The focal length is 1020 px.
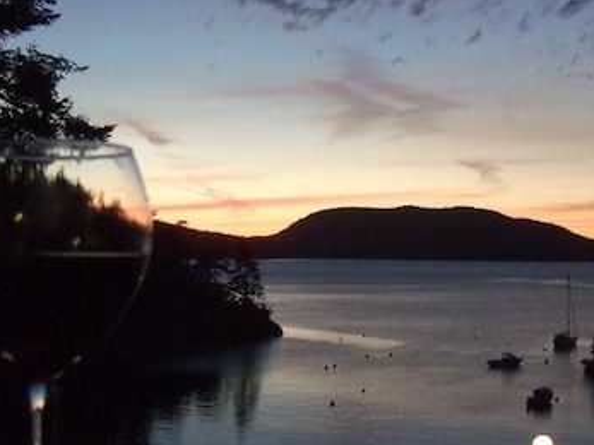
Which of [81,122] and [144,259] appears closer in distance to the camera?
[144,259]

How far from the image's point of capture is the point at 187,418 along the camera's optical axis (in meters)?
48.3

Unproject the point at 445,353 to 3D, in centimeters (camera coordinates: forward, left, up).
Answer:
(7507, -1101, -969)

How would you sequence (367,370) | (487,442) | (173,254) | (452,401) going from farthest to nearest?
(367,370) > (452,401) > (487,442) > (173,254)

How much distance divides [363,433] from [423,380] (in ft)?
58.4

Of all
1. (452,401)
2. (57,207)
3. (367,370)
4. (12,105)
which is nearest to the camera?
(57,207)

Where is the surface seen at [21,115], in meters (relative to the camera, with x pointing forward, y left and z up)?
(14.62, 3.81, 1.48)

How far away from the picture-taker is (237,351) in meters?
78.8

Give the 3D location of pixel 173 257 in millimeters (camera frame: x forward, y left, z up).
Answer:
(32296, 3817, -1098)

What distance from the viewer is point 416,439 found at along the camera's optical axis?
138ft

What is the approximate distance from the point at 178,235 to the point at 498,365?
36.9 m

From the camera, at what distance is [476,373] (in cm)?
6407

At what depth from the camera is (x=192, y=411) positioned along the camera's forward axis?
5034cm

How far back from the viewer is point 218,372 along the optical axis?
66.4m

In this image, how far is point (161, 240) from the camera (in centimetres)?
2798

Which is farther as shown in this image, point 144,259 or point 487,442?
point 487,442

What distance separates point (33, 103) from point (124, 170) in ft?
46.7

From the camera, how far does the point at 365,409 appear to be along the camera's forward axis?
49919 millimetres

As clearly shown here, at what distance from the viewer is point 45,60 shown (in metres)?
15.3

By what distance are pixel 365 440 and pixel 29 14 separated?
30499 mm

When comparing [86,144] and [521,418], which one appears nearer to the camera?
[86,144]

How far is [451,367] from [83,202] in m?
67.5

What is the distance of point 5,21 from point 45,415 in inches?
567
